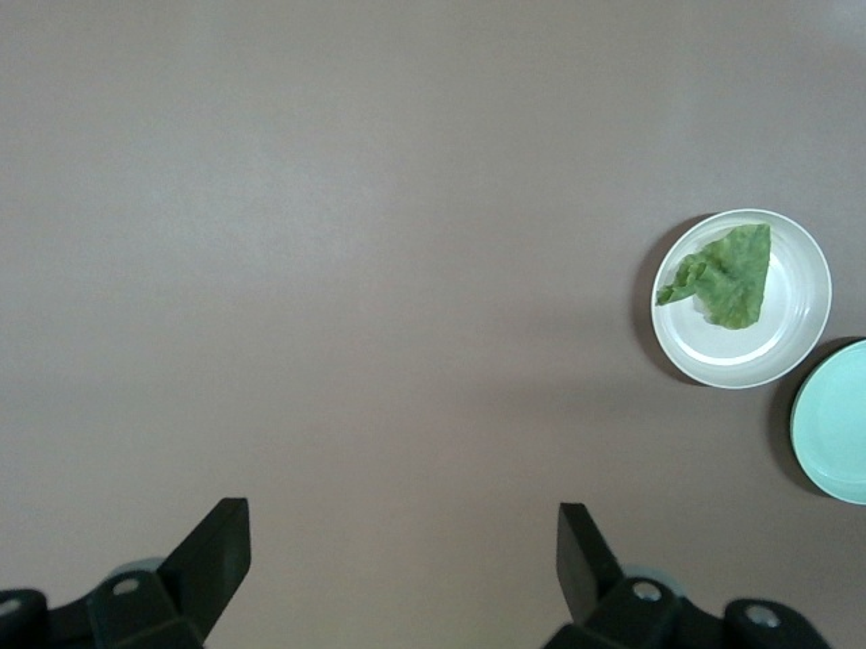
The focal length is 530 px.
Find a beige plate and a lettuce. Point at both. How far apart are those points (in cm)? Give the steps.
Beige plate: at (738, 353), depth ≈ 59.6 cm
Lettuce: at (728, 273), depth ≈ 57.5 cm
Difference in the image plane ≈ 9.2 cm
Depth difference = 59.6 − 57.5 = 2.1 cm
Distance = √(difference in the image plane² + depth difference²) = √(9.2² + 2.1²) = 9.4 cm
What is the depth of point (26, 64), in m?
0.56
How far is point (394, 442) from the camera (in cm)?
61.6
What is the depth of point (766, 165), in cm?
57.5
